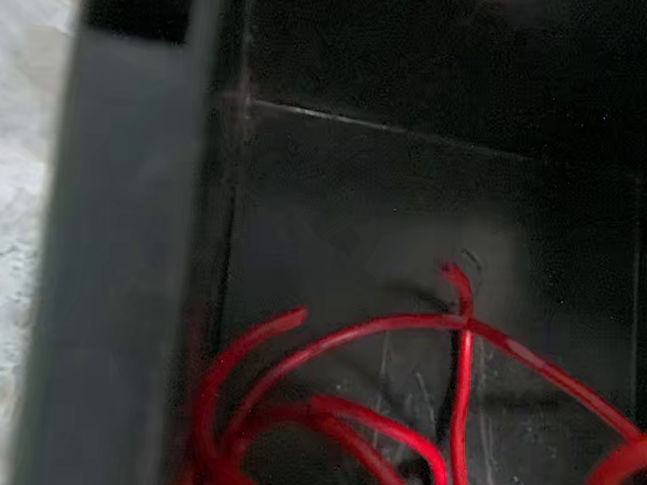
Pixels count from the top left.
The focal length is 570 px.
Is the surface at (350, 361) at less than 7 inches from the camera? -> Yep.
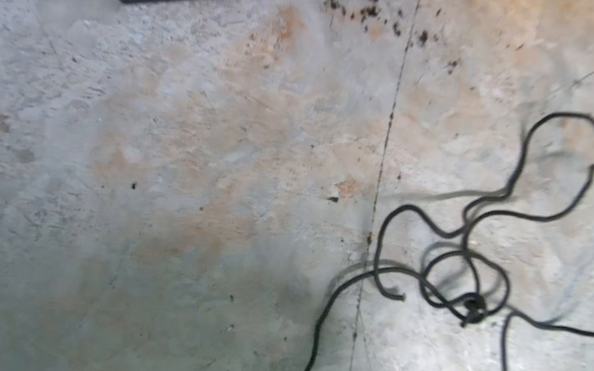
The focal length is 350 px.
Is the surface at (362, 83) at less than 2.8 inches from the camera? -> Nope.
